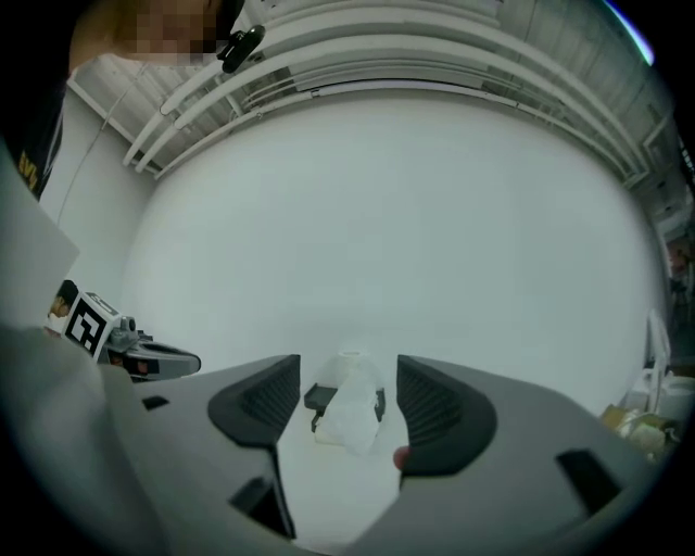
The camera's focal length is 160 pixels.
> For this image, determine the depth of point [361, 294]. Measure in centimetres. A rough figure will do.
About 41 centimetres.
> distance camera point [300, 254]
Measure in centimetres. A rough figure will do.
About 47 centimetres.
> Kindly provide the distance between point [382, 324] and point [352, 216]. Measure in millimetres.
About 315 millimetres.
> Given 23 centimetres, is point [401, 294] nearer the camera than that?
No.
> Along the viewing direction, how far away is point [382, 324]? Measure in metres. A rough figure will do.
About 0.38 metres.
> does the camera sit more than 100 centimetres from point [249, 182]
No.
